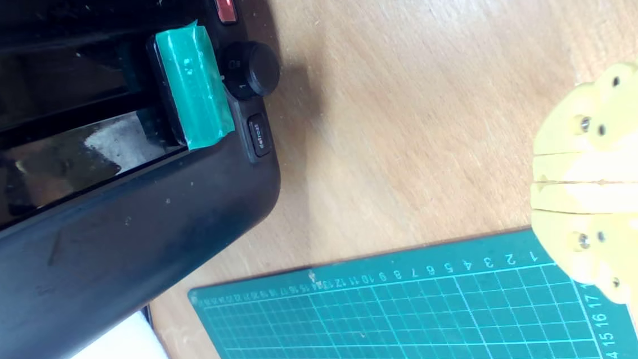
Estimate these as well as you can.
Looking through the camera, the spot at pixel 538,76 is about 9.6 in away.
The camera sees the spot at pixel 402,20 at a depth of 10.7 in.
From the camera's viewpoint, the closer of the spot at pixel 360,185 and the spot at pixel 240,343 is the spot at pixel 360,185.
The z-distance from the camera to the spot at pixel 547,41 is 9.2 in.
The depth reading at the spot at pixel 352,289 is 14.6 in.
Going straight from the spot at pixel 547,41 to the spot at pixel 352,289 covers 9.4 in.
